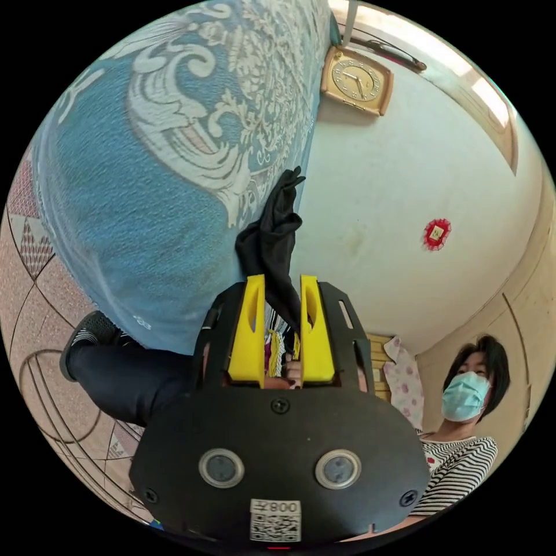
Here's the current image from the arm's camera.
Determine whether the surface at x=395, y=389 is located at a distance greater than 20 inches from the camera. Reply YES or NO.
YES

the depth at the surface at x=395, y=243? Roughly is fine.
100 centimeters

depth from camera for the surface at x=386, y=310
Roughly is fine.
151 centimeters

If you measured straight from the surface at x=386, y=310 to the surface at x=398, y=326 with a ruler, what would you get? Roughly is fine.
44 centimeters

